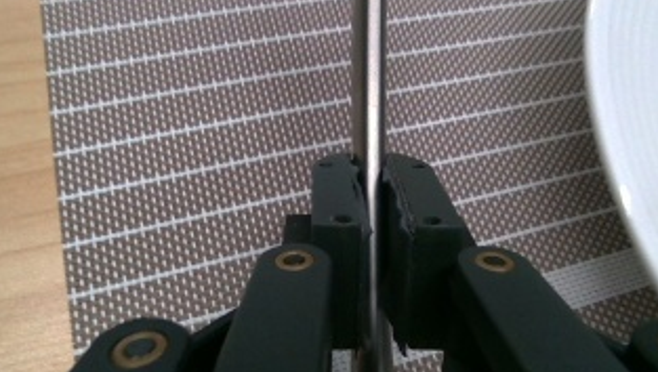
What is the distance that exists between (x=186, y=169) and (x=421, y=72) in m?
0.076

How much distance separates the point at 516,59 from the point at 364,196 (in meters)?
0.085

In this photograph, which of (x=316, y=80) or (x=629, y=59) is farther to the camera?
(x=316, y=80)

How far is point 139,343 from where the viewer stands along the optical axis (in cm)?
6.1

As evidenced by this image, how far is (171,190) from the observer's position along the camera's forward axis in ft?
0.397

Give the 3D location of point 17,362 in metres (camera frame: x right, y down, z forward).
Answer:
(-0.070, 0.040, 0.103)

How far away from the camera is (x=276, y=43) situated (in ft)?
0.465

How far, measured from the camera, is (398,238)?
0.084 metres

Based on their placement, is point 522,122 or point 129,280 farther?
point 522,122

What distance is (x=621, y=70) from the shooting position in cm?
10.7

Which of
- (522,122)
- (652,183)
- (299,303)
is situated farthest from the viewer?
(522,122)

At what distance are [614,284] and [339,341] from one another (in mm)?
87

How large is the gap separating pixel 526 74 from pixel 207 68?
0.100 meters

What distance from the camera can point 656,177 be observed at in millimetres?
99

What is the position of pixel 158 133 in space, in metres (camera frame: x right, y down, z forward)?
(-0.047, -0.014, 0.127)

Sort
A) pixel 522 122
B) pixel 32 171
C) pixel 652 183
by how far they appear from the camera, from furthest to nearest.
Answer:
pixel 522 122 → pixel 32 171 → pixel 652 183

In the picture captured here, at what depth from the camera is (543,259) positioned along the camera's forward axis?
0.406ft

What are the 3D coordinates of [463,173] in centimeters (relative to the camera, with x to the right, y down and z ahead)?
(3.9, -0.4, 13.1)

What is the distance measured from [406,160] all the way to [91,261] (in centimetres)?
8.0

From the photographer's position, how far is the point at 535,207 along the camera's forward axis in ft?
0.425

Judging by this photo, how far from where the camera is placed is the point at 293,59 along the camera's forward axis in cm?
14.0

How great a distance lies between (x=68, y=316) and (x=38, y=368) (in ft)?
0.041
